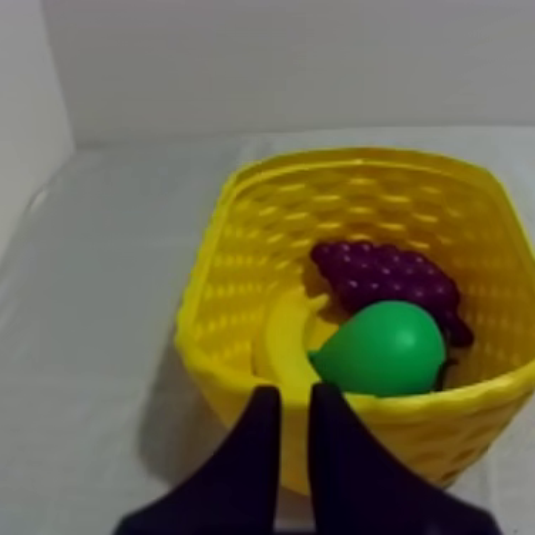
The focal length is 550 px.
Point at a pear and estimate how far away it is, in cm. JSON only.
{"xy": [380, 349], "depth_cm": 30.3}
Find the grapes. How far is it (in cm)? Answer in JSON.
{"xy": [387, 278], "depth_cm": 37.0}
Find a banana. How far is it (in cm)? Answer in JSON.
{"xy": [288, 335], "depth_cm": 36.7}
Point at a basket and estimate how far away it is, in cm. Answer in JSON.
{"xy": [229, 285], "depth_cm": 34.5}
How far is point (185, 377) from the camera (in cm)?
37.8
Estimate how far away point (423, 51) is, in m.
0.605
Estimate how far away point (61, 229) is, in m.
0.576
